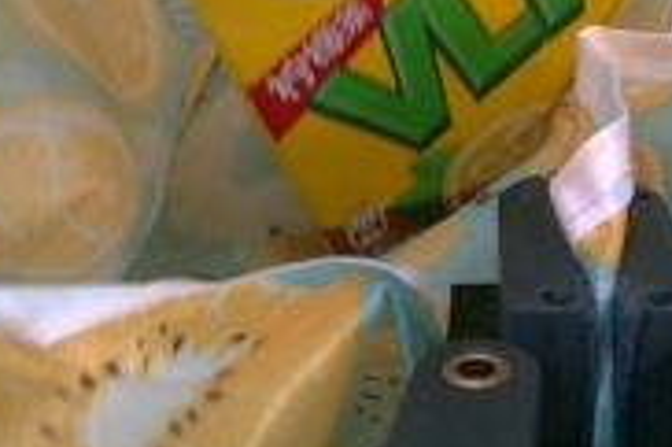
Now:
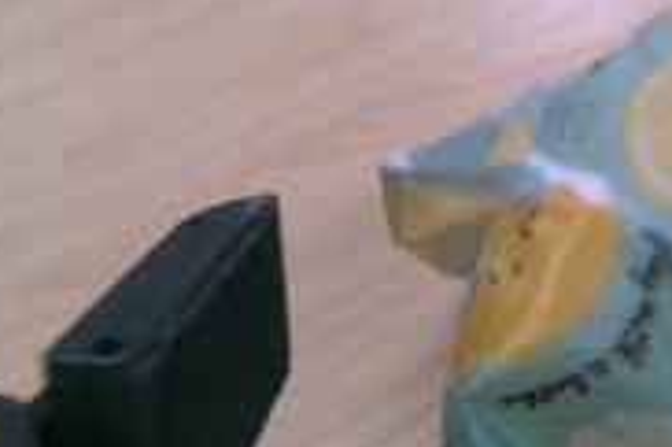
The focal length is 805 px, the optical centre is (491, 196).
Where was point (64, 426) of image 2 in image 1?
on the gripper
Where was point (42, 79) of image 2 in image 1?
out of view
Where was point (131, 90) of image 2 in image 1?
out of view
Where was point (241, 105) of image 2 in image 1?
out of view
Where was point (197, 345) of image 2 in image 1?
on the gripper
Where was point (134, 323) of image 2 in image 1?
on the gripper
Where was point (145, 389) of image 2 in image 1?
on the gripper
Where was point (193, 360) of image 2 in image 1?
on the gripper
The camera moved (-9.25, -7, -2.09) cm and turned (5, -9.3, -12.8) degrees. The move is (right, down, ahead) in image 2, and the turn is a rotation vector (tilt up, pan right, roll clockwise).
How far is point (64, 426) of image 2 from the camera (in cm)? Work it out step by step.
In image 1: it moves with the camera, so can't triangulate
Depth by eye ≈ 6.5 cm
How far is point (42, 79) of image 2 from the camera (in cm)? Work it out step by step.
In image 1: out of view, so can't triangulate
Depth by eye ≈ 33.7 cm
